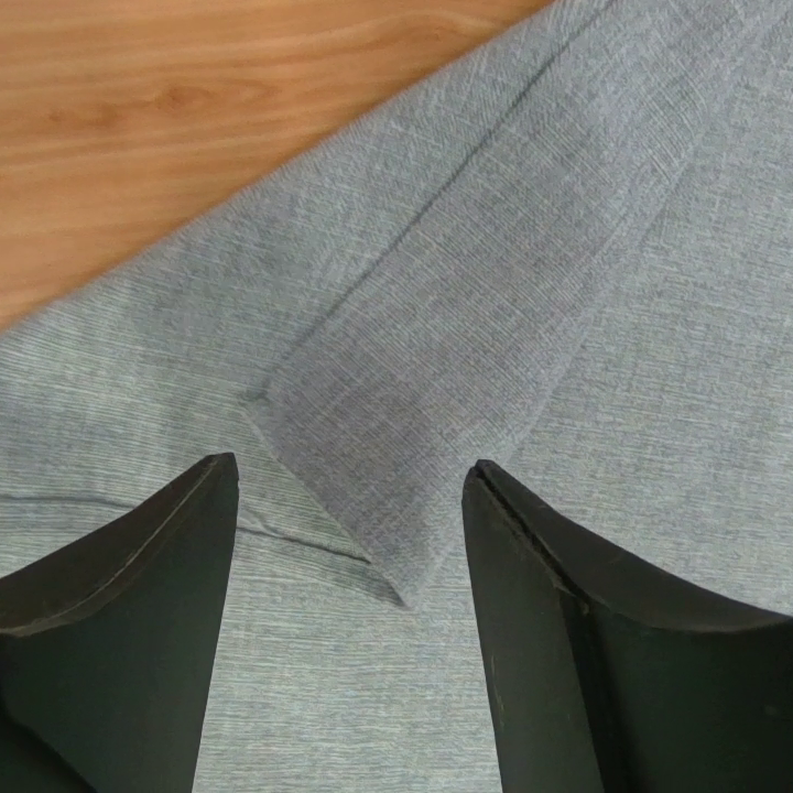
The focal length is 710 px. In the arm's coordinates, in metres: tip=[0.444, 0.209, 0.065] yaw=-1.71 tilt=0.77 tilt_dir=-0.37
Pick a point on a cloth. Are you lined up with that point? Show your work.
Cloth: pixel (654, 268)
Where the gripper would land, going straight down: (314, 435)
Gap right in the picture ~ 0.100 m
Gap up in the picture ~ 0.044 m
Picture right, in the arm's axes = (cos(yaw), sin(yaw)) = (cos(-1.71), sin(-1.71)) = (-0.139, -0.990)
Picture up, in the arm's axes = (-sin(yaw), cos(yaw)) = (0.990, -0.139)
Move = gap right * picture right + gap up * picture up = 0.100 * (-0.139, -0.990) + 0.044 * (0.990, -0.139) = (0.030, -0.105) m
Target = tip + move = (0.444, 0.209) + (0.030, -0.105) = (0.474, 0.104) m
Length of the move = sqrt(0.030**2 + (-0.105)**2) = 0.109 m
Lined up (within 0.02 m)? 0.109 >= 0.02, so no
